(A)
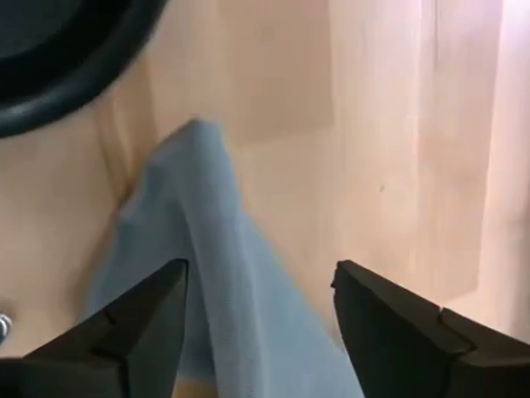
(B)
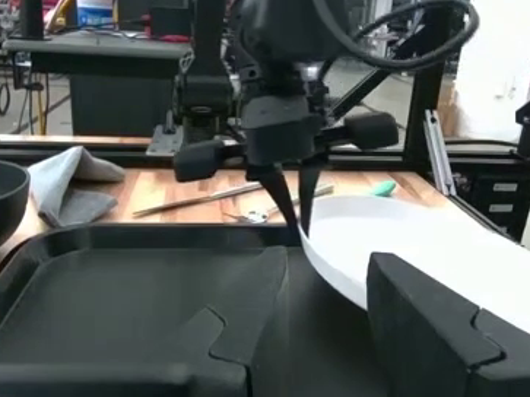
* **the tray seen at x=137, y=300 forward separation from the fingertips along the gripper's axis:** 25.8 cm
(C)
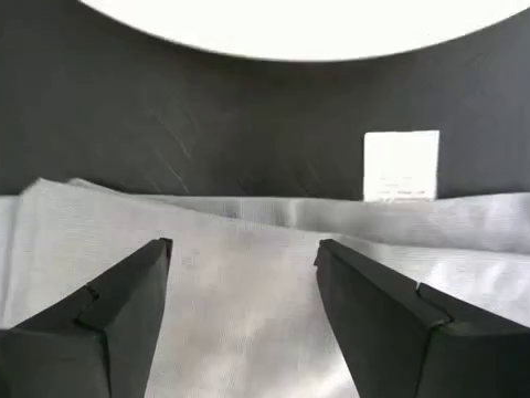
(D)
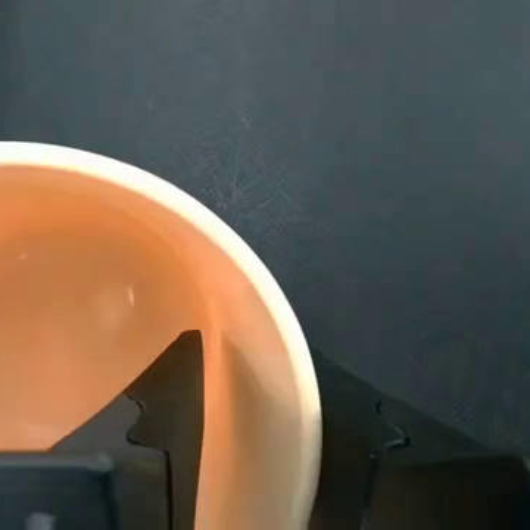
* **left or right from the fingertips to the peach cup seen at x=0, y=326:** left
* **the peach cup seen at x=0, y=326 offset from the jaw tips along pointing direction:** 2.3 cm
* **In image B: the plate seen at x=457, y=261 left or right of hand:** right
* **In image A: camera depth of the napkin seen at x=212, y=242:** 16.8 cm
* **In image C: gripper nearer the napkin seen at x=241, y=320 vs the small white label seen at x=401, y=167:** the napkin
